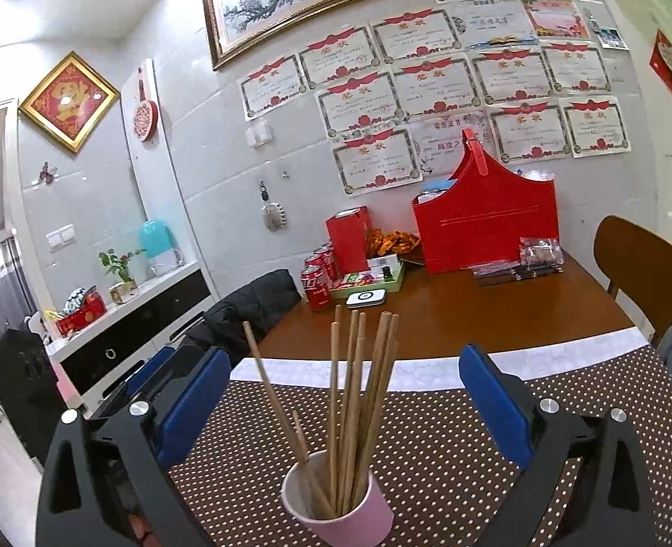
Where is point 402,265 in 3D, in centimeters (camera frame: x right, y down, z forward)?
(19.6, -2.5, 84.1)

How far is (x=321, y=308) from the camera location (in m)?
0.784

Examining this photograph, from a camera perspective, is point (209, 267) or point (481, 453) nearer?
point (481, 453)

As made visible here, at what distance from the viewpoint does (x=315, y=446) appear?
0.355m

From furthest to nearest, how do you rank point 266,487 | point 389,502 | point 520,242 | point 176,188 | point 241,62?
point 176,188
point 241,62
point 520,242
point 266,487
point 389,502

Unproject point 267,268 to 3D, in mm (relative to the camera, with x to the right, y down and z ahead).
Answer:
(-303, -22, 1241)

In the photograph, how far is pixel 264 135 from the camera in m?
0.993

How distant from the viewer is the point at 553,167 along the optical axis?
687 millimetres

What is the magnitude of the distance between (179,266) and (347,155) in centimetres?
102.5

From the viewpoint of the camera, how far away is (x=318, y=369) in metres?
0.528

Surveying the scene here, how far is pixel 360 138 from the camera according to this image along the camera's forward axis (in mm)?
888

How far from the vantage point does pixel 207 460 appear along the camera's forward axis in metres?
0.356

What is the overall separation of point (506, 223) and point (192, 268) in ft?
4.416

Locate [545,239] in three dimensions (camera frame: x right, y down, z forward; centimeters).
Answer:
(55.9, -8.6, 61.7)

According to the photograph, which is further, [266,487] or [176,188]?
[176,188]

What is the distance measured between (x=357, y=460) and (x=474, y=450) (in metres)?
0.172

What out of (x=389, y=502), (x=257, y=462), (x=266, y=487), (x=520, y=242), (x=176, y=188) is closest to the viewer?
(x=389, y=502)

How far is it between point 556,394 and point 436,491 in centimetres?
20.6

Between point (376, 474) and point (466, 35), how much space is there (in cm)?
111.7

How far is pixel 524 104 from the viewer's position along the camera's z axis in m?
0.644

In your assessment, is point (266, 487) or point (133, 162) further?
point (133, 162)

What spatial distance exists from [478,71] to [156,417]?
1027 millimetres

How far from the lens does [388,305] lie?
2.283ft
